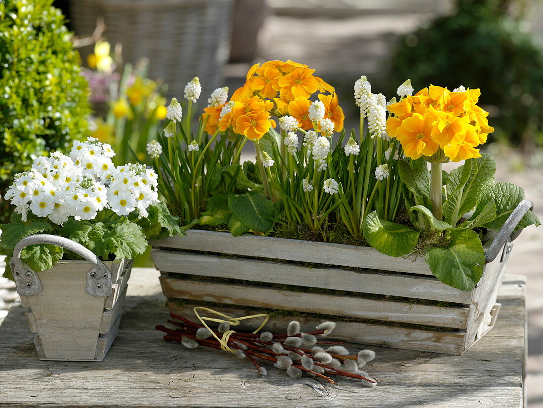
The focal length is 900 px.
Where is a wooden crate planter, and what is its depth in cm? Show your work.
Location: (330, 289)
Edges: (154, 260), (496, 311)
Span in pixels = √((496 - 154)² + (311 - 260)²) = 346 px
Physical span ≈ 41.2 cm
Distance from the camera = focal length × physical span / span in pixels = 900 × 41.2 / 346 = 107.2 cm
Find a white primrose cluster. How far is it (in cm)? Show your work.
Location: (83, 185)
Edges: (8, 189), (157, 182)
Span in pixels = √((157 - 8)² + (189 - 182)²) = 149 px
Physical span ≈ 16.9 cm
Distance from the camera = focal length × physical span / span in pixels = 900 × 16.9 / 149 = 102.1 cm
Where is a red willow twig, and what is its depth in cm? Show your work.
Location: (264, 349)
Edges: (157, 326), (375, 380)
Span in pixels = √((375 - 157)² + (380 - 326)²) = 225 px
Physical span ≈ 26.6 cm
Distance from the camera = focal length × physical span / span in pixels = 900 × 26.6 / 225 = 106.4 cm
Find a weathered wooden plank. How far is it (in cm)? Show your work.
Location: (307, 275)
Edges: (153, 258), (470, 295)
Span in pixels = √((470 - 153)² + (295 - 258)²) = 319 px
Physical span ≈ 37.8 cm
Distance from the camera = focal length × physical span / span in pixels = 900 × 37.8 / 319 = 106.6 cm
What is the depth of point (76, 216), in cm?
102.2
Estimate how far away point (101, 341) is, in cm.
105.4
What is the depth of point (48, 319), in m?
1.04
